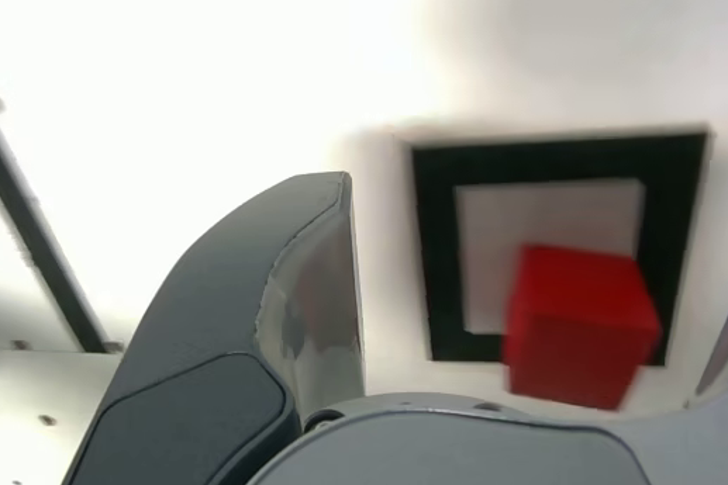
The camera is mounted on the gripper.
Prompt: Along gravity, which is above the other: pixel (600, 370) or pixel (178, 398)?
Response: It's pixel (178, 398).

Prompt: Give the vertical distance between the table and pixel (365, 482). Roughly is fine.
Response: Its height is 149mm.

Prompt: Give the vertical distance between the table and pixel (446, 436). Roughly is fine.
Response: It's 143mm up.

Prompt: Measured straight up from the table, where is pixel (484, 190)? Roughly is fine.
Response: It's 0mm up.

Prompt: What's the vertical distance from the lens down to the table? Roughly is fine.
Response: The camera is at 181mm.

